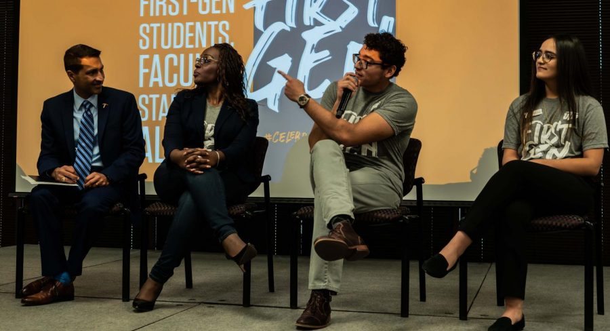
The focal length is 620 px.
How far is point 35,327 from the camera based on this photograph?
211cm

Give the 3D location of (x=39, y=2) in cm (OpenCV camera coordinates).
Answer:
(-173, -106, 404)

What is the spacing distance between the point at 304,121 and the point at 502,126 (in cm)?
114

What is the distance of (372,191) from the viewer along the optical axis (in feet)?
7.59

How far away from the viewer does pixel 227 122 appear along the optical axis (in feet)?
8.87

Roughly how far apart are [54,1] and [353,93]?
2452mm

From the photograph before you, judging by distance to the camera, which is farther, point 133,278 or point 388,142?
point 133,278

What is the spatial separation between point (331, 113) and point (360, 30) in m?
1.44

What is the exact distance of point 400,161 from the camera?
254cm

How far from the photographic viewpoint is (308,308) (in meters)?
2.14

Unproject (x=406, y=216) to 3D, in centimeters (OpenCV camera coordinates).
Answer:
(39, 20, 240)

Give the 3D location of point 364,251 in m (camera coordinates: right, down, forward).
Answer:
(0.20, 0.28, 2.03)

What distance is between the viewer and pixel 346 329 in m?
2.10

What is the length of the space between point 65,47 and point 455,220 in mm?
2701

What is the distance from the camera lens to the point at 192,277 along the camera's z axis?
10.2 feet

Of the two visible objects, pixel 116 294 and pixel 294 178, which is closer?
pixel 116 294

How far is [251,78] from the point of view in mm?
3807

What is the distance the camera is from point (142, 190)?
297 centimetres

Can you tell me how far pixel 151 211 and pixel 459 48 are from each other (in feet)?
6.45

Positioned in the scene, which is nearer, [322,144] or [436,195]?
[322,144]

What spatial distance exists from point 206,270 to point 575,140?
2.05m

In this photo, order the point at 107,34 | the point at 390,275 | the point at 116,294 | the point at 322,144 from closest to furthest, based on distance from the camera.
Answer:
1. the point at 322,144
2. the point at 116,294
3. the point at 390,275
4. the point at 107,34

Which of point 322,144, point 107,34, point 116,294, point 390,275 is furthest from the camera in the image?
point 107,34
